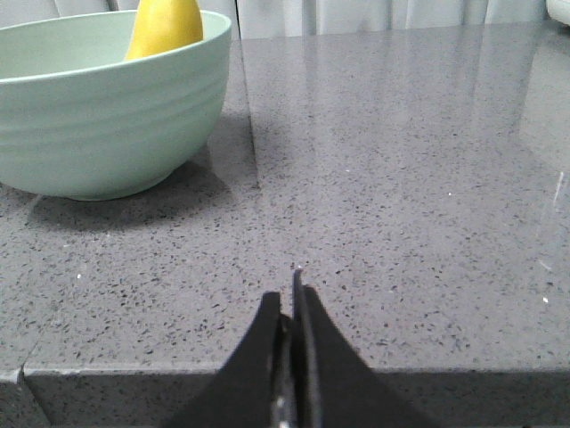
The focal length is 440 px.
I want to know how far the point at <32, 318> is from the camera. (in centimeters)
20.7 cm

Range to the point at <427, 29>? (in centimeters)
68.3 cm

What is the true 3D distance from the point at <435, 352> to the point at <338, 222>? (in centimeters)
9.8 cm

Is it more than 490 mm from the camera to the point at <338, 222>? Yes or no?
no

